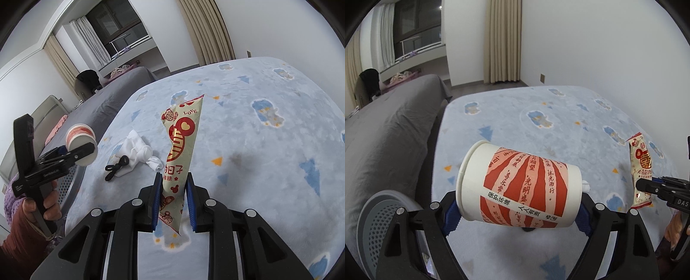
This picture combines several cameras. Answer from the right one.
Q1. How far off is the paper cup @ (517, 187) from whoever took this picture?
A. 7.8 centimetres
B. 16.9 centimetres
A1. A. 7.8 centimetres

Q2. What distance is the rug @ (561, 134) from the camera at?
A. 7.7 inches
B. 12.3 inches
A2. B. 12.3 inches

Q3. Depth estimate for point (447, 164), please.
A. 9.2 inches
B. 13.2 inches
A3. A. 9.2 inches

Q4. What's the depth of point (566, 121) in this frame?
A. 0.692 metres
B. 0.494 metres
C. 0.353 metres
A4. C. 0.353 metres

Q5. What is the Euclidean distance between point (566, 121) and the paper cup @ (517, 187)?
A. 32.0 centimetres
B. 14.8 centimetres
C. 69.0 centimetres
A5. A. 32.0 centimetres

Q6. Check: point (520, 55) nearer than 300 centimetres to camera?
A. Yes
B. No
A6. A. Yes

